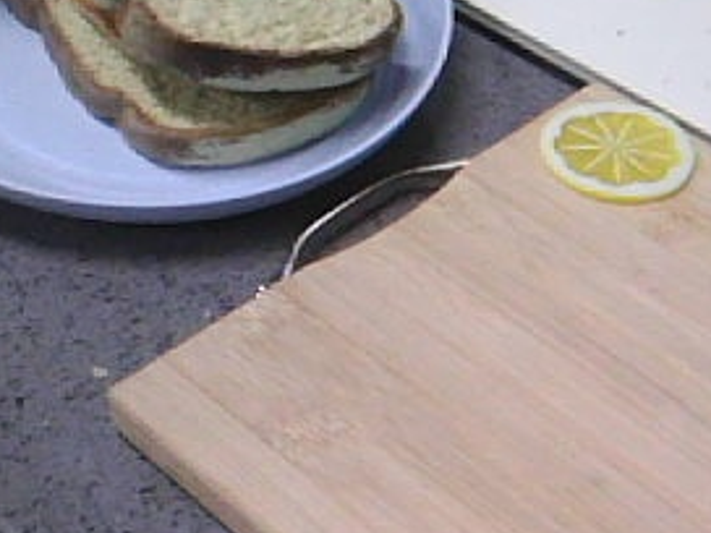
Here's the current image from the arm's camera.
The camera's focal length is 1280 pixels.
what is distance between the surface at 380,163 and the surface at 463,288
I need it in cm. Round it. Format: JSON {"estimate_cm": 9}
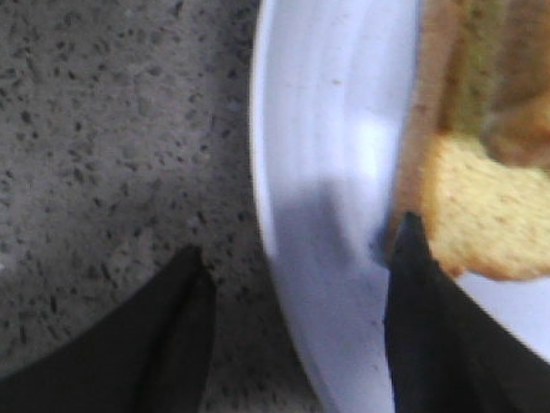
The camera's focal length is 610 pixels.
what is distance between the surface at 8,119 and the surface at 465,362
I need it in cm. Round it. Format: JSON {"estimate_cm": 11}
